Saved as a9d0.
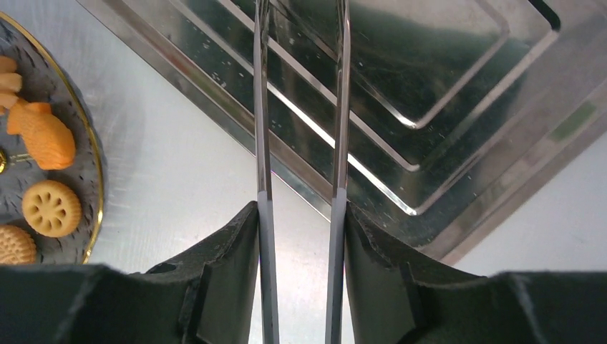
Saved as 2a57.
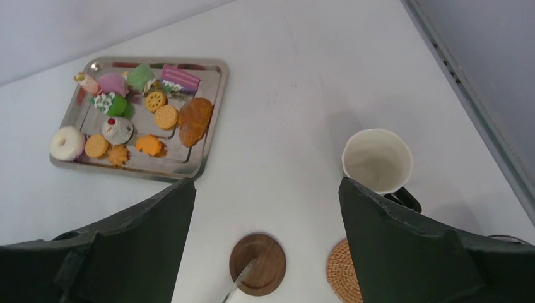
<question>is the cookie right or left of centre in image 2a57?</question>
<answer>left</answer>
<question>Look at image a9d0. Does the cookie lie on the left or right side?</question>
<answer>left</answer>
